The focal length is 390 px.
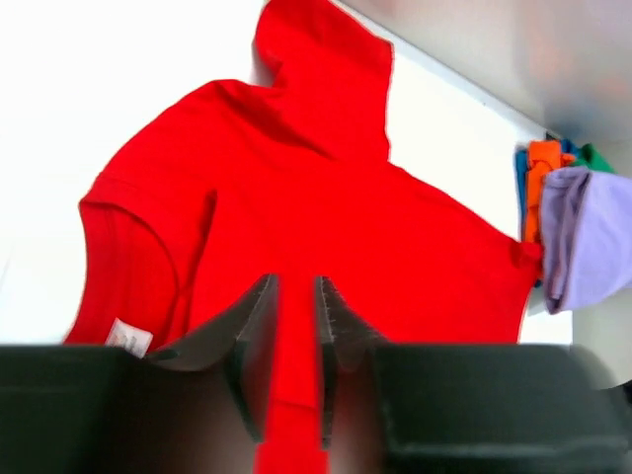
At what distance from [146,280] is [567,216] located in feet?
1.905

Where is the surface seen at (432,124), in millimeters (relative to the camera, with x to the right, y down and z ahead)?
(158, -149, 495)

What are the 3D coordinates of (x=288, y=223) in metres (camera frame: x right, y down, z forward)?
(-0.018, -0.016, 0.362)

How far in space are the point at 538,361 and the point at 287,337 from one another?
330 millimetres

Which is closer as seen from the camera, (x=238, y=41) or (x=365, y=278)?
(x=238, y=41)

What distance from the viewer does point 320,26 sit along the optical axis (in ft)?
1.241

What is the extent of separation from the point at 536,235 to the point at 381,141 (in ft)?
1.144

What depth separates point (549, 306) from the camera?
1.956ft

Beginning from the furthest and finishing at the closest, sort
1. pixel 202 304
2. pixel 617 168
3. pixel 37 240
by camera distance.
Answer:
pixel 617 168
pixel 202 304
pixel 37 240

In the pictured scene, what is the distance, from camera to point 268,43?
13.68 inches

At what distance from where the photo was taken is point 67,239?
25.8 centimetres

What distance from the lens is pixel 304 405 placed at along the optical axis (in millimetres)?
359

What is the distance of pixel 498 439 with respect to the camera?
32 millimetres

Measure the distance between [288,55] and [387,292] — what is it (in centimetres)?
26.3

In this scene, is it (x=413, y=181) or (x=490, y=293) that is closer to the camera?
(x=413, y=181)

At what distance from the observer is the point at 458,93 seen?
53.2 cm

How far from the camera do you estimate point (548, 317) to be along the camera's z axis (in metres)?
0.667

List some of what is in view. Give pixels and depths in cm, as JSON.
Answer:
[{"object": "red cloth", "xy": [296, 178], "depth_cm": 36.8}]
